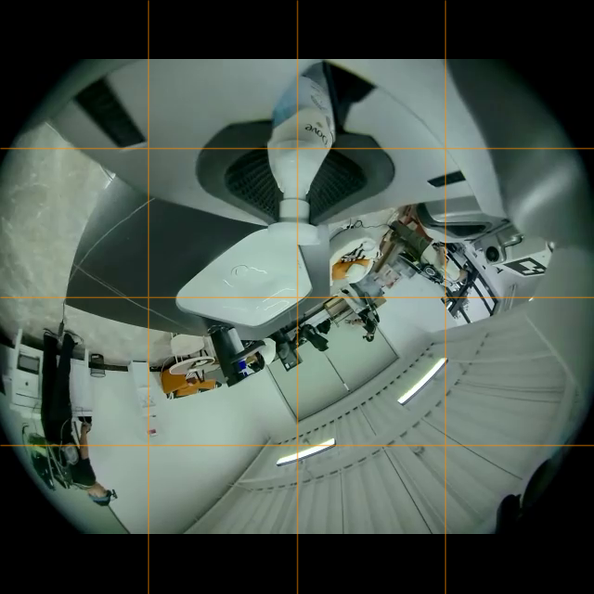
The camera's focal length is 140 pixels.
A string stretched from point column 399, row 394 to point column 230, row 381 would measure 3.83 m.
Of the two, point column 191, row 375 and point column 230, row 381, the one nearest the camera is point column 230, row 381.
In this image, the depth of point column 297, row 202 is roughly 0.10 m.
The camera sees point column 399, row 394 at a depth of 2.33 m.
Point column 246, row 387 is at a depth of 3.81 m.
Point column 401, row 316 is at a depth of 3.56 m.
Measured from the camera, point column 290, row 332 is 4.03 m away.
